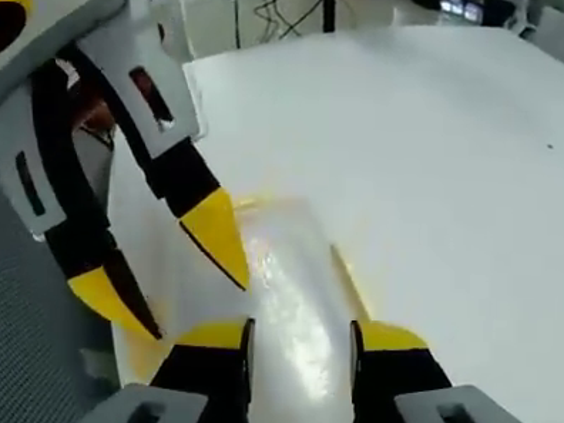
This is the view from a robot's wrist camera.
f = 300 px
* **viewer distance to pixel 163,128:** 10.1 cm
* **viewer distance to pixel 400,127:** 35.5 cm
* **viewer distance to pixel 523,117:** 36.6 cm
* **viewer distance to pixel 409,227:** 26.2 cm
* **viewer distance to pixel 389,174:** 30.6 cm
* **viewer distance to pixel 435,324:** 20.3 cm
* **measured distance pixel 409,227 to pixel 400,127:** 15.8 cm
